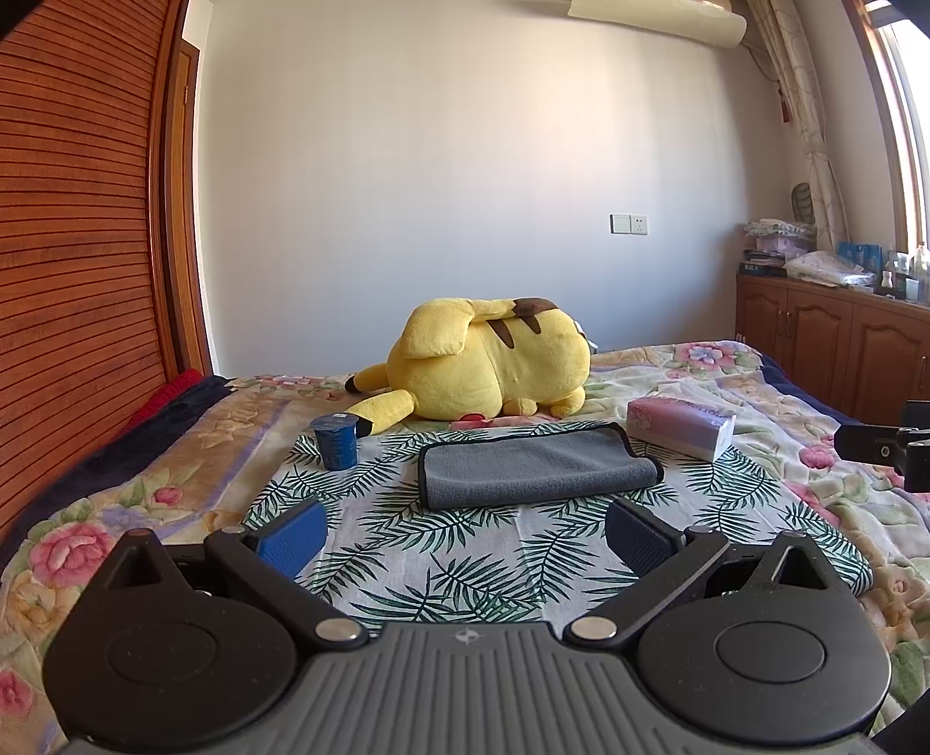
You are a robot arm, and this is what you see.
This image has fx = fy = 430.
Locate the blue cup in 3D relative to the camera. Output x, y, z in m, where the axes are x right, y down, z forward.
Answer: (-0.177, 0.056, 0.553)
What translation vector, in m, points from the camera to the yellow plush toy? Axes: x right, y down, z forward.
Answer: (0.033, -0.065, 0.764)
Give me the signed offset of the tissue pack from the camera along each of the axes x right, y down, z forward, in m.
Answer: (0.293, 0.035, 0.552)
